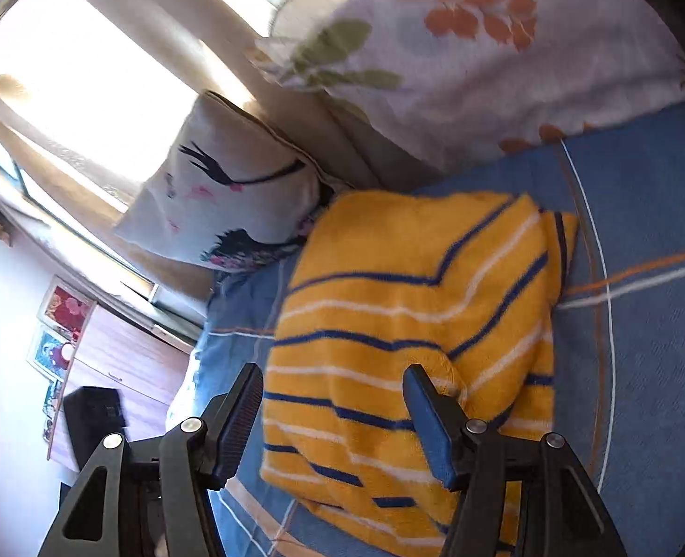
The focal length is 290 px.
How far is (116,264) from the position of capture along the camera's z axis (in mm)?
1264

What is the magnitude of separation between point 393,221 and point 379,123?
0.124 m

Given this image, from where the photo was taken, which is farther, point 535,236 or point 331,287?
point 331,287

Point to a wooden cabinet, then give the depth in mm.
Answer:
(121,359), 1365 mm

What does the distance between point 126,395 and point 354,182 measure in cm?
188.1

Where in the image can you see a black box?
(94, 414)

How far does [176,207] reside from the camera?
304 mm

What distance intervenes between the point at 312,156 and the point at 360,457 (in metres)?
0.328

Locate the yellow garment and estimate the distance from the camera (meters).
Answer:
[411,308], 0.145 meters

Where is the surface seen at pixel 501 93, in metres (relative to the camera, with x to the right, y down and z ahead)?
(0.125, -0.146, 0.165)

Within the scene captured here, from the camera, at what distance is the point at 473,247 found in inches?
5.39

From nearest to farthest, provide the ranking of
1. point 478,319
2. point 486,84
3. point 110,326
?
point 478,319 < point 486,84 < point 110,326

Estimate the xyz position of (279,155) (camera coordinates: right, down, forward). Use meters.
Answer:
(-0.064, -0.128, 0.271)

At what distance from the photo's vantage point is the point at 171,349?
63.62 inches

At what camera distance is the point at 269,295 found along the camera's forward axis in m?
0.435

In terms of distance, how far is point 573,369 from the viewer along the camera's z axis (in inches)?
4.29

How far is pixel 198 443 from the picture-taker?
2.52 inches

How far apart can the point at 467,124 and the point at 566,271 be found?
154mm

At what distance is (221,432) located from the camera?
70mm

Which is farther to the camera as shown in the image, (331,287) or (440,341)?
(331,287)
